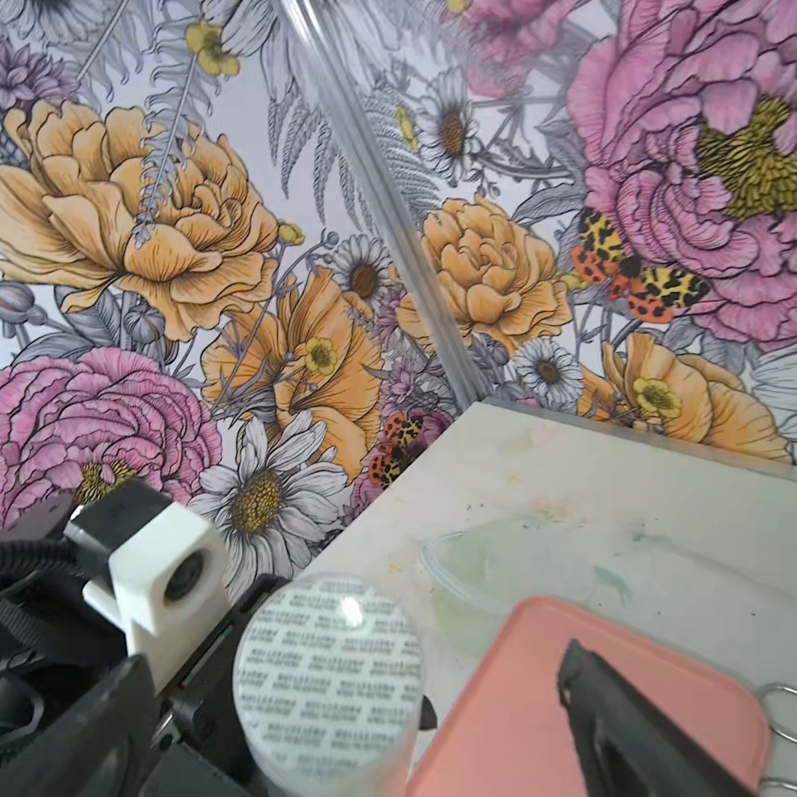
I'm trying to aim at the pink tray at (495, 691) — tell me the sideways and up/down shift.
13.5 cm right and 35.0 cm down.

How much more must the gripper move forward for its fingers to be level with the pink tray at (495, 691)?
Around 23.0 cm.

